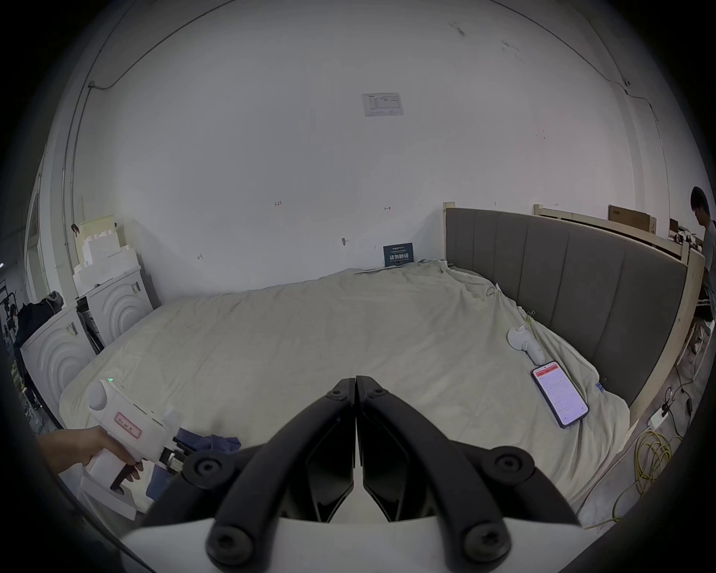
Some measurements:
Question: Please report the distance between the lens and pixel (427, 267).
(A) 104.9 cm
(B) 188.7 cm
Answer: A

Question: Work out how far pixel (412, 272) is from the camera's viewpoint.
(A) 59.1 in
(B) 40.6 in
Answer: B

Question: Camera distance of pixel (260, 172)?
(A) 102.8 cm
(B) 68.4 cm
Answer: A

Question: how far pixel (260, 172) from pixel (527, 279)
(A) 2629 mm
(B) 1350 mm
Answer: B

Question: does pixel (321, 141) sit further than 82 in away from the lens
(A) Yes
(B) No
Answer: B

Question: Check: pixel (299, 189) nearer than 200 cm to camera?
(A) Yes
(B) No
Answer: A

